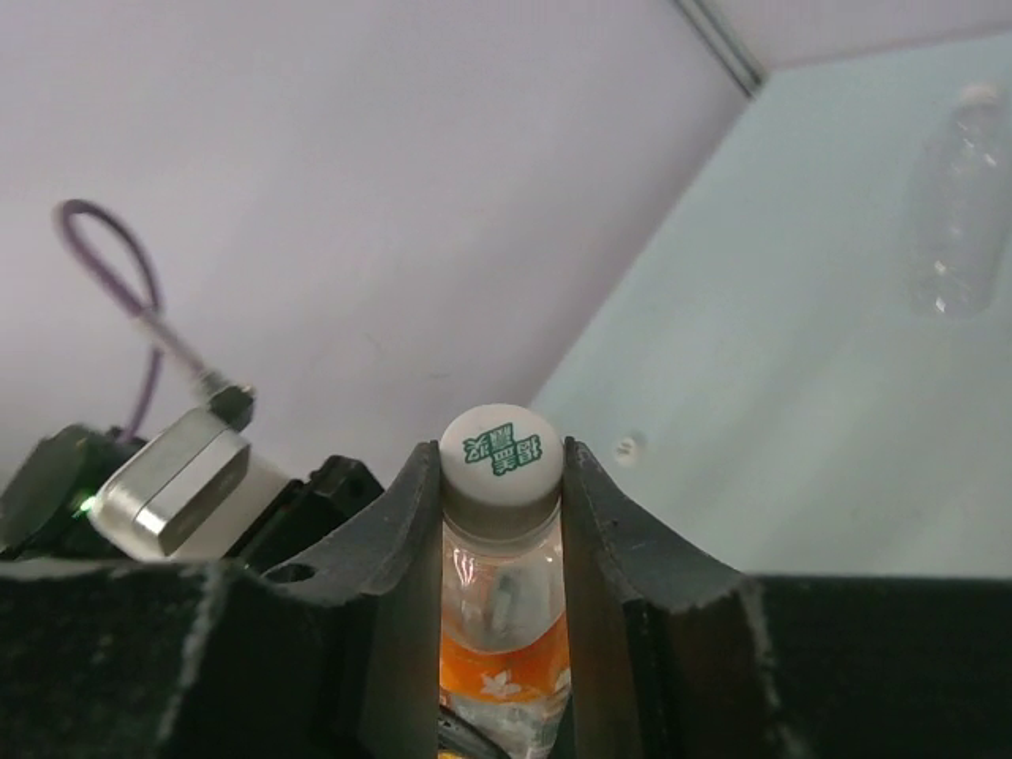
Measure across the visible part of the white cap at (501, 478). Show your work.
True size ~ 3.1 cm
Opposite edges: (501, 405), (501, 544)
Size in the image = 544 - 405 = 139 px
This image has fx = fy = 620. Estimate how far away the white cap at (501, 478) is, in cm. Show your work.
Depth = focal length * true size / size in the image = 620 * 3.1 / 139 = 13.8 cm
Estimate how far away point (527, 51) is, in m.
0.777
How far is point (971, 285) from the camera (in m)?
0.474
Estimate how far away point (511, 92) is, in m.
0.788
